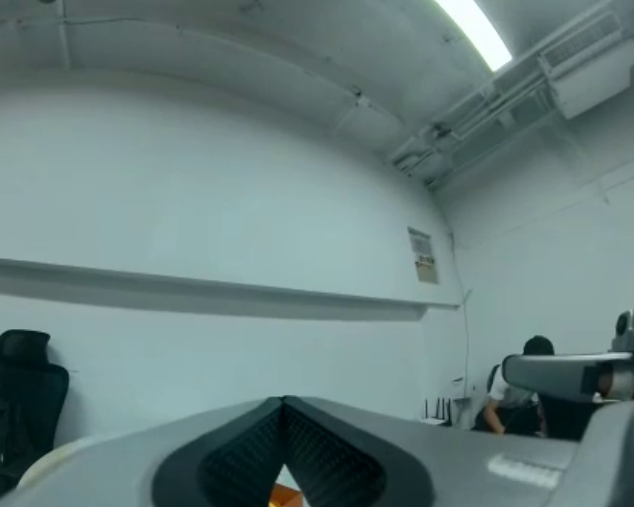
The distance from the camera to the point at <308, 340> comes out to 144.9 centimetres.
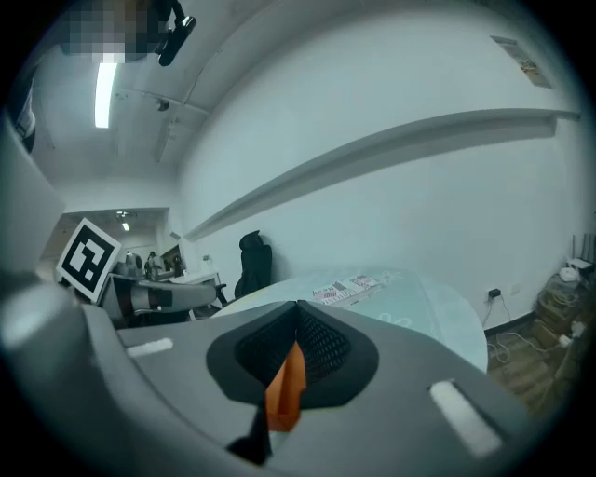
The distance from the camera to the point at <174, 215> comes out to 222.8 centimetres.
